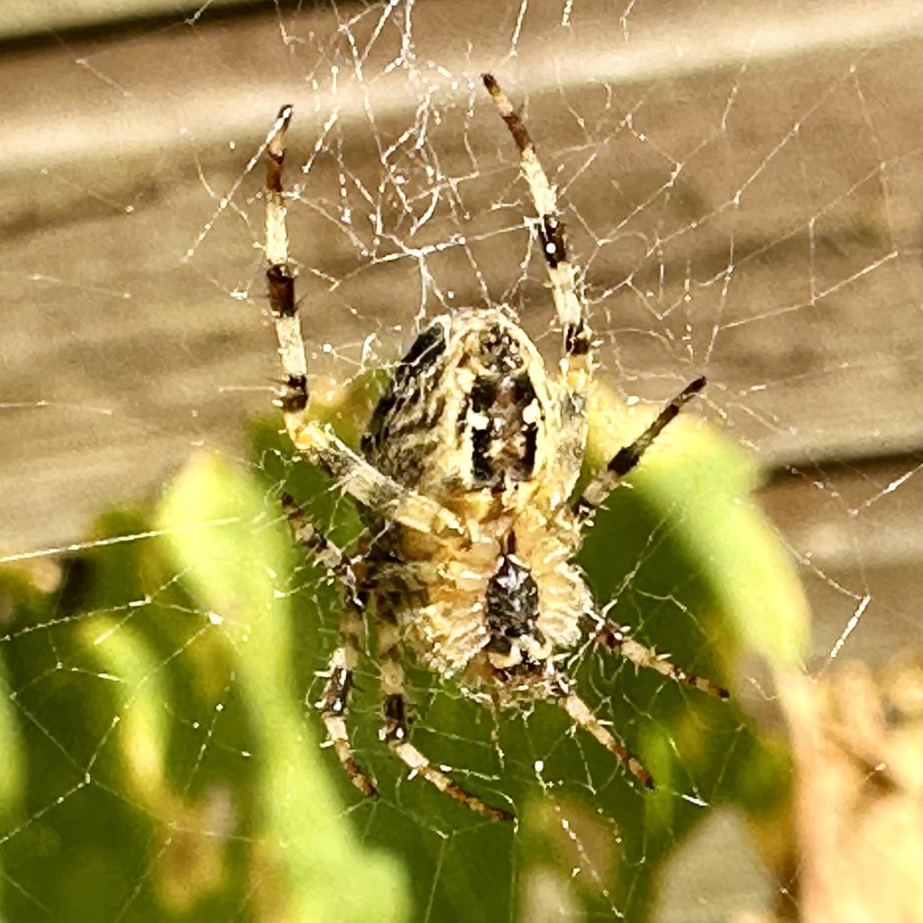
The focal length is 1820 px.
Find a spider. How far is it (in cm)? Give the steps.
Pixel: (465, 500)
Edges: (488, 74), (504, 816)
Span in the image = √((504 - 488)² + (816 - 74)²) = 742 px
Actual span ≈ 3.1 cm
Depth = focal length · actual span / span in the image = 1820 · 3.1 / 742 = 7.6 cm
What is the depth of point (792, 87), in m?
0.08
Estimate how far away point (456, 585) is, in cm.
7.8
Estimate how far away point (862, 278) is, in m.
0.08
